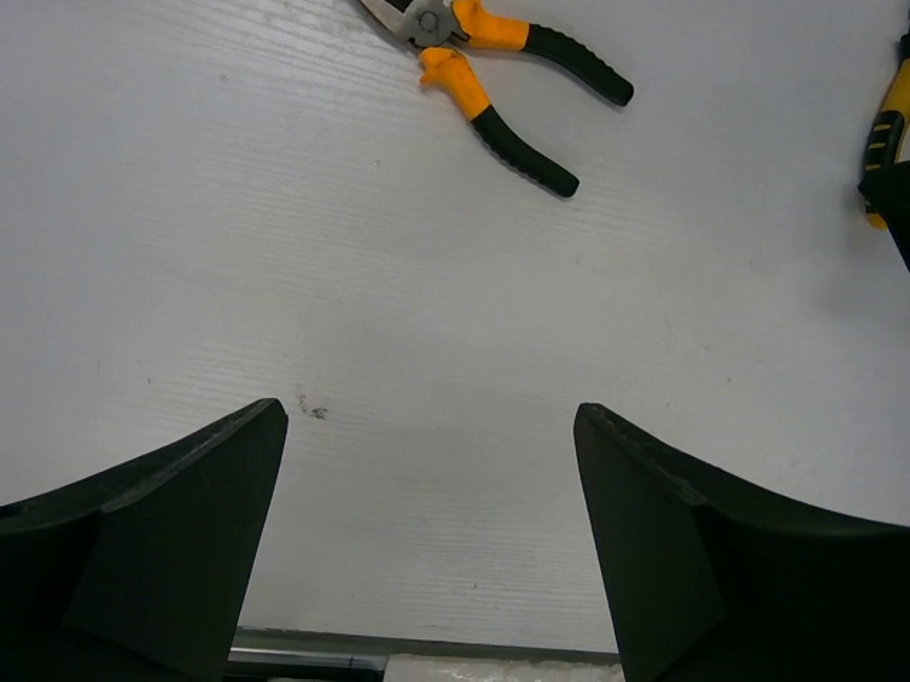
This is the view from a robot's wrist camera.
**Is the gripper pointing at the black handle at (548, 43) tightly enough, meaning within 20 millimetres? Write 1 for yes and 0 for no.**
0

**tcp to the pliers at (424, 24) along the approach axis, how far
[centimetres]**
18 centimetres

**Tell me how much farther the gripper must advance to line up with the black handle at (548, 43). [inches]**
7 inches

